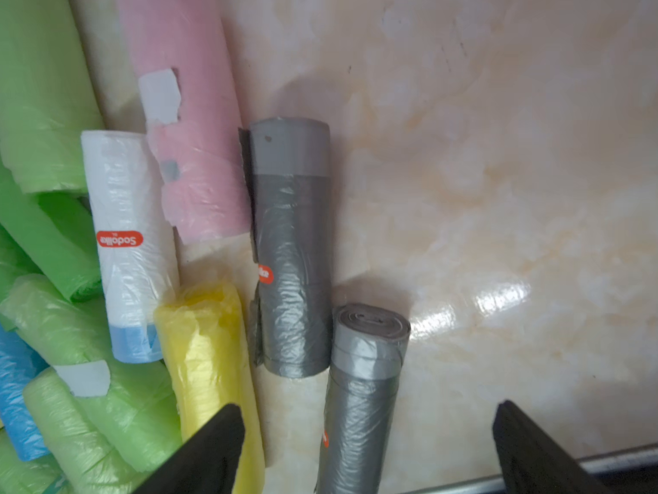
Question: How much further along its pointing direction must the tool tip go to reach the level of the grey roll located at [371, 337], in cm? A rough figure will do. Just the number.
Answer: 7

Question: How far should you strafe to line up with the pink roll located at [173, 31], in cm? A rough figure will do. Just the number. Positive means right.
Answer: -10

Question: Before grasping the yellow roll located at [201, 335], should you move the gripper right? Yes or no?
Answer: No

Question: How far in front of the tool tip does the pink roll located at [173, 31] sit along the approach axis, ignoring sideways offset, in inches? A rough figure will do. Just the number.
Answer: 4

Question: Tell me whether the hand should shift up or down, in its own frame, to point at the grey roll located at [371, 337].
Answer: down

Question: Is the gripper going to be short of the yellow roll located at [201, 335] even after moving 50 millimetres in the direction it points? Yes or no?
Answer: Yes

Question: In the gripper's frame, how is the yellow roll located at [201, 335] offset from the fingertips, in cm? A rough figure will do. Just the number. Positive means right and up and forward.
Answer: [-10, -4, 8]

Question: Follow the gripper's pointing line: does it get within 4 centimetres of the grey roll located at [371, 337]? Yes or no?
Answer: Yes

